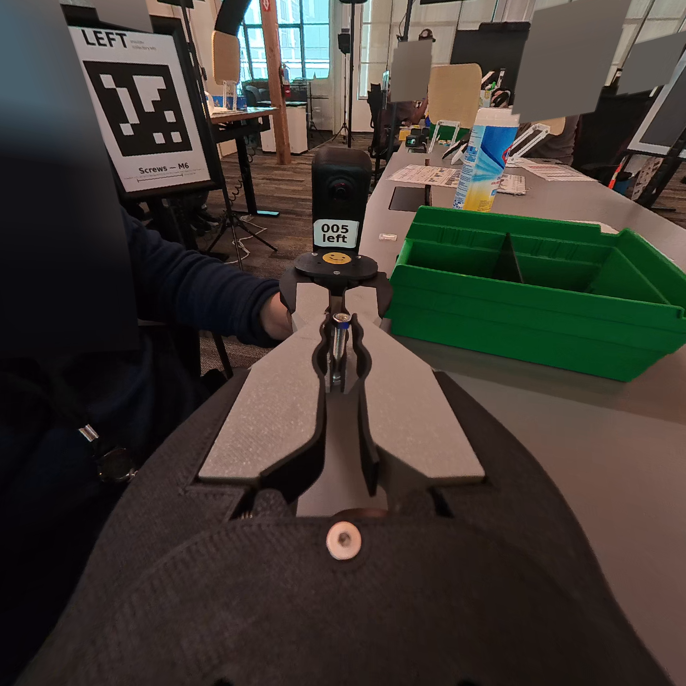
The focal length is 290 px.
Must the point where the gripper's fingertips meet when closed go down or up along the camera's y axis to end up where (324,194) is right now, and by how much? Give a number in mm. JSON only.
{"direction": "up", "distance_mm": 103}

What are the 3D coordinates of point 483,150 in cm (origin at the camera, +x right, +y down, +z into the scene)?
(28.4, -38.7, 58.0)

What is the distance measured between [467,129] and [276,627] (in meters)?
1.99

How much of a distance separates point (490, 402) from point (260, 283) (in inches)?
11.49

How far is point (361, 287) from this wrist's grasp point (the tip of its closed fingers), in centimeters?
8.5

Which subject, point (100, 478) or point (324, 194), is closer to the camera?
point (324, 194)

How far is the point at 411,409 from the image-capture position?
3.18 inches

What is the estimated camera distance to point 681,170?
4.62 metres

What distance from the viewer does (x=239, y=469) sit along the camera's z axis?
0.214 feet

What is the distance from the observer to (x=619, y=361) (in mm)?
299

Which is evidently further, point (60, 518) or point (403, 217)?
point (403, 217)

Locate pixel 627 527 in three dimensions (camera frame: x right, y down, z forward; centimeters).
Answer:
(20.8, 13.5, 21.1)

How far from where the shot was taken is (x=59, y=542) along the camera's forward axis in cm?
23.4

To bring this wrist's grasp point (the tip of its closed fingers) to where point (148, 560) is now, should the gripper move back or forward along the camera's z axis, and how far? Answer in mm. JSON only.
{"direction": "back", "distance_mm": 102}

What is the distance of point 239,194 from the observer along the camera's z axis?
3.47 meters

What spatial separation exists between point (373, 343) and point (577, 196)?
113.6 cm

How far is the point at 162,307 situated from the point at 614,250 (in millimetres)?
624

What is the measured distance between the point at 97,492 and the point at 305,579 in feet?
1.01

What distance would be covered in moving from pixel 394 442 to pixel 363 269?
0.20 m

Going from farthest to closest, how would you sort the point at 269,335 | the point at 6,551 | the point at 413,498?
the point at 269,335 > the point at 6,551 > the point at 413,498

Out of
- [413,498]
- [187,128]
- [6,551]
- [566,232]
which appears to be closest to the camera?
[413,498]

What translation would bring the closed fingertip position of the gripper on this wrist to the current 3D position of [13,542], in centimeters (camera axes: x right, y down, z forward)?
(-24.5, 16.3, 6.1)

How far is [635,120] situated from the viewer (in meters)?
1.63

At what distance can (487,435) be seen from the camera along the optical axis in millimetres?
74

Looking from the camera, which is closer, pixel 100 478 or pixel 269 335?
pixel 100 478

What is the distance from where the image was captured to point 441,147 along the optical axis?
5.273 ft

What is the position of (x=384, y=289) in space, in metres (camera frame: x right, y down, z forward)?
(0.033, -0.042, 0.230)
